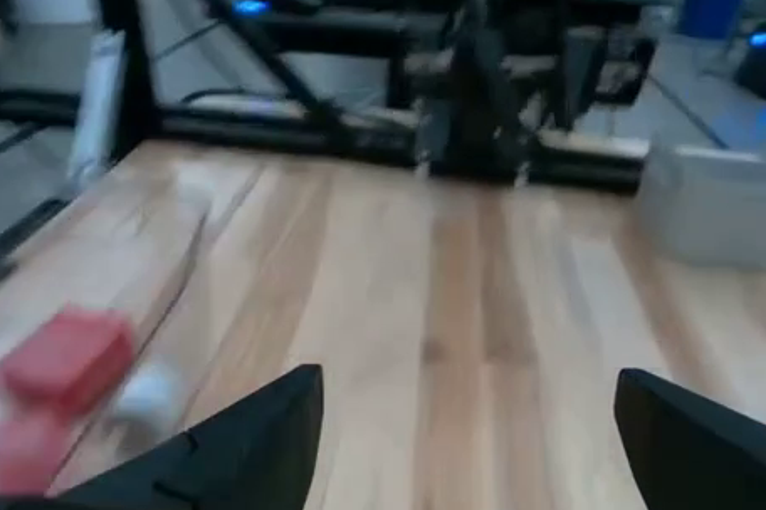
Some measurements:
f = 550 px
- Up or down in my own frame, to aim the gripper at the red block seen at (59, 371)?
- Down
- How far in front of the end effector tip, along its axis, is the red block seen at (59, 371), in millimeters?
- About 157 mm
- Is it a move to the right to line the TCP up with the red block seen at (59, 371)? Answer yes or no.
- No
